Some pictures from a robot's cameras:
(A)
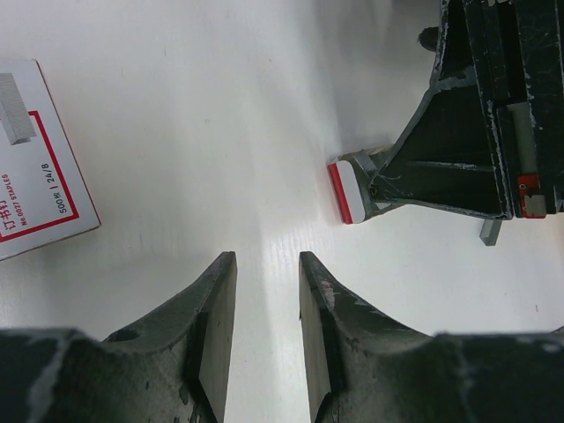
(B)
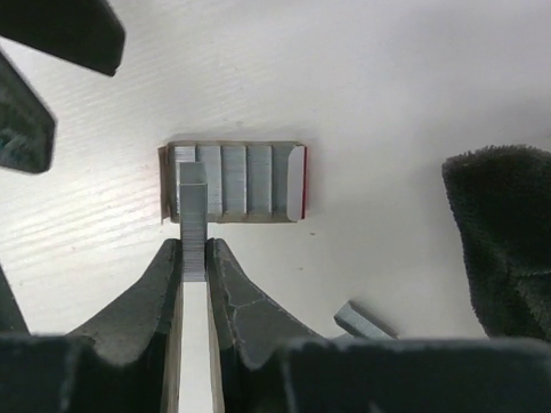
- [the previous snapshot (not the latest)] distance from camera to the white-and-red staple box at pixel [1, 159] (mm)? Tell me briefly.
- The camera is 130 mm from the white-and-red staple box at pixel [1, 159].
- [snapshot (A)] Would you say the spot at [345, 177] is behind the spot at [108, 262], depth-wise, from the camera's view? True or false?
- True
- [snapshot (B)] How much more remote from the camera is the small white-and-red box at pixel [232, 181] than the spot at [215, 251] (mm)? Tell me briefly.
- Estimated 123 mm.
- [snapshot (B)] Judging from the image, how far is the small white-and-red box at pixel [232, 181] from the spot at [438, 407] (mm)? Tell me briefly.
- Roughly 224 mm in a straight line.
